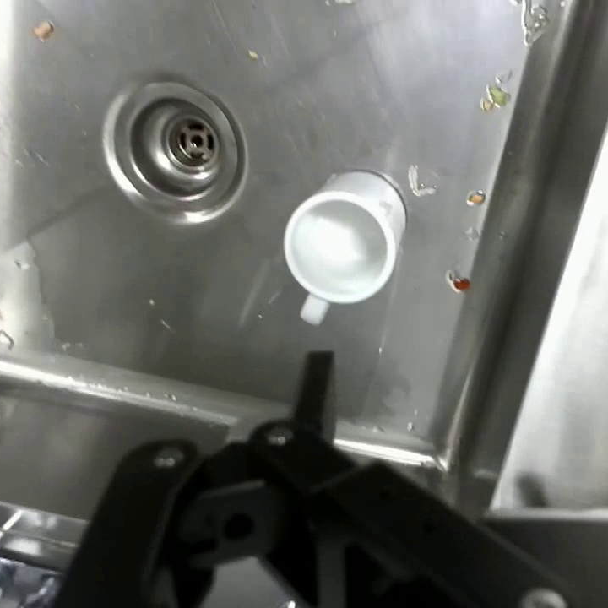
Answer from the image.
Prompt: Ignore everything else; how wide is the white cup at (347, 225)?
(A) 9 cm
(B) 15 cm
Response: A

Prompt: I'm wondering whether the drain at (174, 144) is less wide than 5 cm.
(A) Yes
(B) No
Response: B

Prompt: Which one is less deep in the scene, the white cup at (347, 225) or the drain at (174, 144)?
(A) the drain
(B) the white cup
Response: B

